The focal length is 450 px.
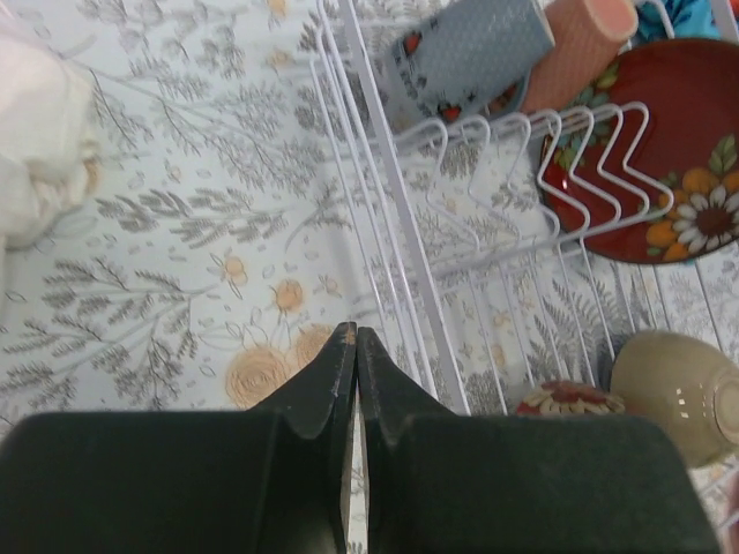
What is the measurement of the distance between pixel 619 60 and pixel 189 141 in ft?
1.02

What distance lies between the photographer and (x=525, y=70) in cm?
27.4

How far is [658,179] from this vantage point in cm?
33.3

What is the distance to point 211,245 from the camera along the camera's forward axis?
0.28 m

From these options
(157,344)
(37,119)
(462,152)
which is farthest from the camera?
(462,152)

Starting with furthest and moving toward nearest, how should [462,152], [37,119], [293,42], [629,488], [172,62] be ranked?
1. [462,152]
2. [293,42]
3. [172,62]
4. [37,119]
5. [629,488]

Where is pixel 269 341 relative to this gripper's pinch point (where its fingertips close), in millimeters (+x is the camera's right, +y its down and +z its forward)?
(-56, 19, 134)

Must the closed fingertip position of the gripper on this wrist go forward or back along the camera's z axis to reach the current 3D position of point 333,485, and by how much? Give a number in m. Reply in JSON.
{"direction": "back", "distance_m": 0.100}

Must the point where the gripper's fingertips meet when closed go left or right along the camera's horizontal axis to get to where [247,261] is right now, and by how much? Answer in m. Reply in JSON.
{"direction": "left", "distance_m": 0.070}

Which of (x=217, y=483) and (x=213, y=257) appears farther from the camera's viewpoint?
(x=213, y=257)

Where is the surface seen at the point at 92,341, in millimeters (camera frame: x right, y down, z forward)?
(-148, 33, 248)

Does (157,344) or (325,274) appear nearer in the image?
(157,344)

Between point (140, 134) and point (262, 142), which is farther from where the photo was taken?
point (262, 142)

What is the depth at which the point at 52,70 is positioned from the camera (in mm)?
226

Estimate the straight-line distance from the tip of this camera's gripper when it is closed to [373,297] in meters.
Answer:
0.17

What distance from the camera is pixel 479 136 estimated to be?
370 millimetres

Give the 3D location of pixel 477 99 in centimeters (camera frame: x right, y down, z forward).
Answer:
(7.3, -11.2, 28.0)

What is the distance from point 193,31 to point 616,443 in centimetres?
34.0

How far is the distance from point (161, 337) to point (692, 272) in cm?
48.6

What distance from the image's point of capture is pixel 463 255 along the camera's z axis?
34.7cm

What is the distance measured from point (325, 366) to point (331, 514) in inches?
1.77

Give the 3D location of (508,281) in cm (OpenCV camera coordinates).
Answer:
(11.8, 0.0, 36.0)

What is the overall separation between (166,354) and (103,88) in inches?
6.45

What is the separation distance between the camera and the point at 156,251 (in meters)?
0.27

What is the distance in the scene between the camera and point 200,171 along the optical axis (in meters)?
0.28

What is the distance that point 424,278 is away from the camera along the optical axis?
0.21 metres

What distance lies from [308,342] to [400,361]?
6.7cm
